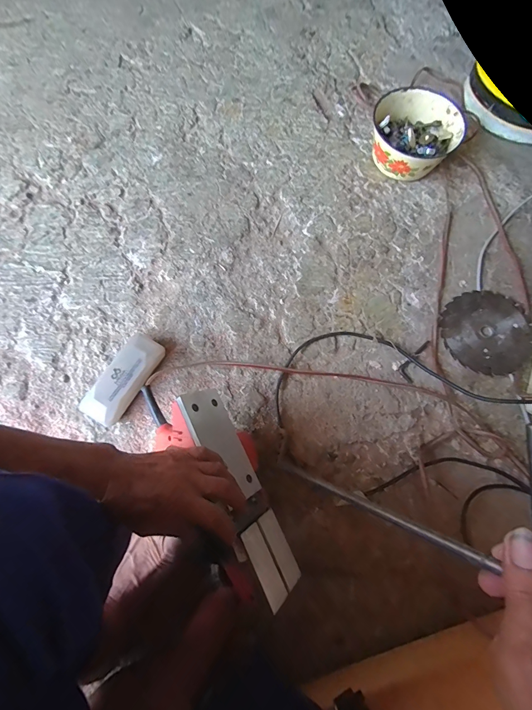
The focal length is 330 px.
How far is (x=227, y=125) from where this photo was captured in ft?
2.466

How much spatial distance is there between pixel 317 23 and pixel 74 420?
3.698ft

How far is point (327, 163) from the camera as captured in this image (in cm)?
72.9

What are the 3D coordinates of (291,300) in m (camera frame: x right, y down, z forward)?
(0.051, -0.107, 0.639)

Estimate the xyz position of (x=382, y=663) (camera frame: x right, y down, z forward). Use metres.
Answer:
(0.154, 0.405, 0.428)

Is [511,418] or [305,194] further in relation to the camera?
[305,194]

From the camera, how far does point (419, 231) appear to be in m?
0.685

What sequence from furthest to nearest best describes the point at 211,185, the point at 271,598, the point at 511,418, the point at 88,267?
the point at 211,185 > the point at 88,267 > the point at 511,418 > the point at 271,598

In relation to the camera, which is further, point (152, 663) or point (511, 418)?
point (511, 418)

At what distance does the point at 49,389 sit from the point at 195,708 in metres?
0.489

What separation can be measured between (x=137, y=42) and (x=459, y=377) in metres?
1.080

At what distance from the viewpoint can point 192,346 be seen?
0.595 metres

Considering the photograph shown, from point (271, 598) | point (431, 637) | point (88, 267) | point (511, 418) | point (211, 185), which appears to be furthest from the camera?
point (211, 185)

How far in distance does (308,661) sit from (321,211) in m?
0.771

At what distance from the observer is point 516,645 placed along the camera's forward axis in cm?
17.0

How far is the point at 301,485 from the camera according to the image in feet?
1.739

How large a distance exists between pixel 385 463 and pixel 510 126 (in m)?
0.788

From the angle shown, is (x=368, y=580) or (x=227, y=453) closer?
(x=227, y=453)

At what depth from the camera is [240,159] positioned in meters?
0.734

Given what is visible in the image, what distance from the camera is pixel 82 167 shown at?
0.697 meters

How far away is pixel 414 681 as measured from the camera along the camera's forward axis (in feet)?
1.302

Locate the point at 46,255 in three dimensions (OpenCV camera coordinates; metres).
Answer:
(-0.421, -0.191, 0.625)

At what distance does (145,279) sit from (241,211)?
24.9 cm
